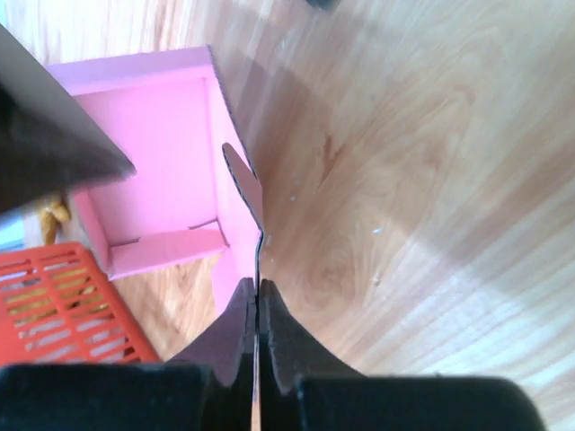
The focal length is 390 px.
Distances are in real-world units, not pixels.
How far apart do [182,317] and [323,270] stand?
0.671 ft

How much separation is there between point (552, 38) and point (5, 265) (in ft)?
1.663

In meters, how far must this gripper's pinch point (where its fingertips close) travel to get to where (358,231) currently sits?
0.073

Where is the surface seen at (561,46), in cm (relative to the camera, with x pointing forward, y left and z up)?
(12.9, -8.7, 5.4)

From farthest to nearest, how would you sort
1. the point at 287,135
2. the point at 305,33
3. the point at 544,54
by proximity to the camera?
the point at 287,135
the point at 305,33
the point at 544,54

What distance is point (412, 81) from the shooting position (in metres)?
0.162

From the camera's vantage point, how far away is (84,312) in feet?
1.394

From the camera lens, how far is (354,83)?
18.0 centimetres

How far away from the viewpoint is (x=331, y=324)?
237mm

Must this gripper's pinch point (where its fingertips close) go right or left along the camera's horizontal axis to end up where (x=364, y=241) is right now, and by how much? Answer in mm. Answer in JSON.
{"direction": "right", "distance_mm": 51}

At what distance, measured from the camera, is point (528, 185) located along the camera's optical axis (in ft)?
0.481

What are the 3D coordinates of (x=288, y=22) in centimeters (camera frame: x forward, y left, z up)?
(19.3, 0.0, 9.5)

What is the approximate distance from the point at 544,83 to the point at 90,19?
1.110ft

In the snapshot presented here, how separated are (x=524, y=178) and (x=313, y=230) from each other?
108 mm

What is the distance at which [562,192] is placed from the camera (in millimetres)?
140

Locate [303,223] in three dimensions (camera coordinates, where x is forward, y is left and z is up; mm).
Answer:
(228, -9, -4)

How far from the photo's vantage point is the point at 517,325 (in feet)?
0.538

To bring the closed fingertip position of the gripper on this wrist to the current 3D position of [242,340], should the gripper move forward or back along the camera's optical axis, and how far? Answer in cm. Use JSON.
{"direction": "back", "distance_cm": 7.6}

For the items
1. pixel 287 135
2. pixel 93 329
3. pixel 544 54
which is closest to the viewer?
pixel 544 54

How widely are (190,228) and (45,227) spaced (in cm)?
43.7

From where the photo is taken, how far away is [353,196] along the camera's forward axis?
199 mm

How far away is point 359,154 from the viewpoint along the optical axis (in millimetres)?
189

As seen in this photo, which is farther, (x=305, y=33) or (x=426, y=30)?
(x=305, y=33)

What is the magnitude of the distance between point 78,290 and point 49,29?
28.8cm

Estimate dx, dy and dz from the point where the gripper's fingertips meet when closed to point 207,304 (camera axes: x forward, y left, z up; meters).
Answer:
(0.184, 0.059, -0.059)

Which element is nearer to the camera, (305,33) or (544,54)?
(544,54)
